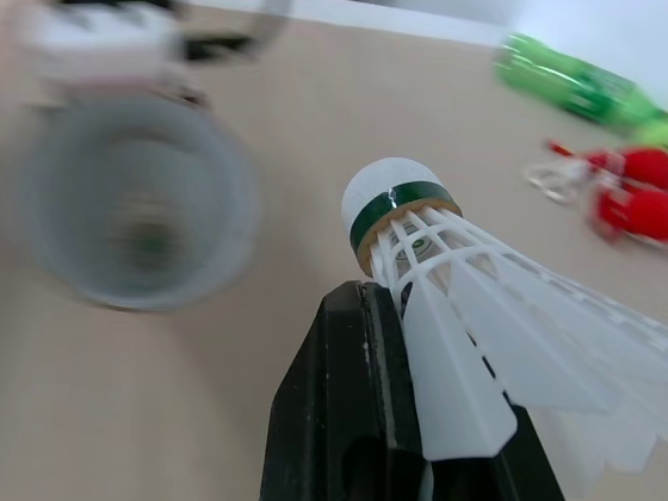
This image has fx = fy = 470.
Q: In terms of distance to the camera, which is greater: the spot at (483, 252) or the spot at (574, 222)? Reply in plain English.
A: That would be the spot at (574, 222).
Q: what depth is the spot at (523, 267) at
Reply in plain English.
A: It's about 0.077 m away.
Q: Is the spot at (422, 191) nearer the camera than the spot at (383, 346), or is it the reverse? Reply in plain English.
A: The spot at (383, 346), by the look of it.
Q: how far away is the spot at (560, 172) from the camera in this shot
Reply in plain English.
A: The camera is 0.527 m from the spot at (560, 172).
